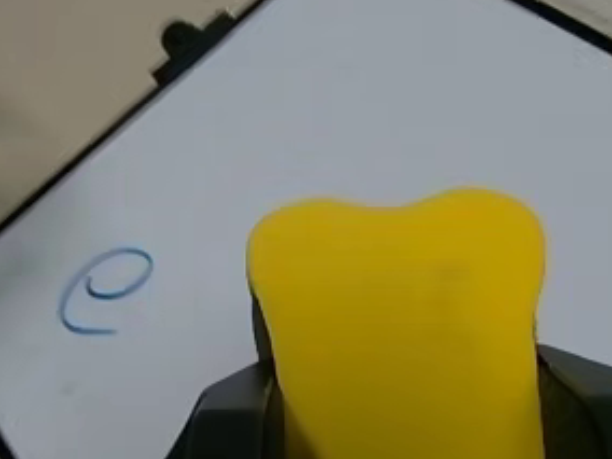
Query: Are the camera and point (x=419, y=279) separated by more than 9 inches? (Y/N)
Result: N
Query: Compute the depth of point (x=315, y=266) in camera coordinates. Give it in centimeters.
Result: 10.0 centimeters
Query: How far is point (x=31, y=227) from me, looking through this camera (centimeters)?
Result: 26.3 centimeters
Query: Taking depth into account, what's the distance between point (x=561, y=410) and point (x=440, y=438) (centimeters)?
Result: 1.3 centimeters
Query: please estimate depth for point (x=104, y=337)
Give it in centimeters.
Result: 23.4 centimeters
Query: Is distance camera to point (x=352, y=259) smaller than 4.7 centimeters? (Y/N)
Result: N
